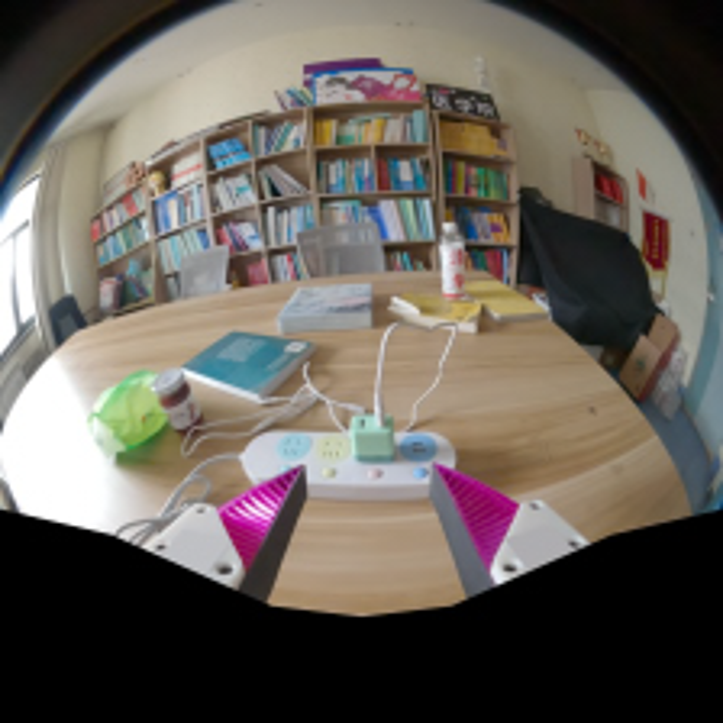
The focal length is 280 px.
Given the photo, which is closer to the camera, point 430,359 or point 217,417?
point 217,417

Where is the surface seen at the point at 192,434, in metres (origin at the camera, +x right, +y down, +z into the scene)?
(-0.253, 0.109, 0.355)

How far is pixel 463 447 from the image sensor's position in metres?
0.315

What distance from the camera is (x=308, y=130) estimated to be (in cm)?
133.6

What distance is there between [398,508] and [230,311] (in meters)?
0.770

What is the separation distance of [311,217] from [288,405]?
66.01 inches

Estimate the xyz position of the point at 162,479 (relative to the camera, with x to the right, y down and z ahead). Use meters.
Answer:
(-0.268, 0.159, 0.281)

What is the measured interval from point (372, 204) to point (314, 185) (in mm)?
415

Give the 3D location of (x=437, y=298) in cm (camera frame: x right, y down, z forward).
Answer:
(18.9, -15.7, 68.0)

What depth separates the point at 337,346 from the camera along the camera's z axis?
54.8 centimetres

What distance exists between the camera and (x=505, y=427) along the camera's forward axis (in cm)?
33.1

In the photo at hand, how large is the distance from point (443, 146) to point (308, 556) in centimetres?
214.2

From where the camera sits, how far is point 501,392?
39.3cm

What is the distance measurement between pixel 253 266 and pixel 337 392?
5.972 ft

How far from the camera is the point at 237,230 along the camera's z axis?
1734mm

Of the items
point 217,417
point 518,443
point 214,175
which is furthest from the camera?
point 214,175

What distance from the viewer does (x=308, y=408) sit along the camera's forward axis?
1.319 ft

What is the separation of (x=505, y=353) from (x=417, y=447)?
12.17 inches

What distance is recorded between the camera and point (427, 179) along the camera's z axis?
1.576 meters

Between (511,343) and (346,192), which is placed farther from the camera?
(346,192)

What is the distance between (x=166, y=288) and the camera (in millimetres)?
1880

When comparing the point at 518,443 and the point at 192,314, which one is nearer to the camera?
the point at 518,443

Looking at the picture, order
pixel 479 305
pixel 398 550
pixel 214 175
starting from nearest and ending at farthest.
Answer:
pixel 398 550 → pixel 479 305 → pixel 214 175
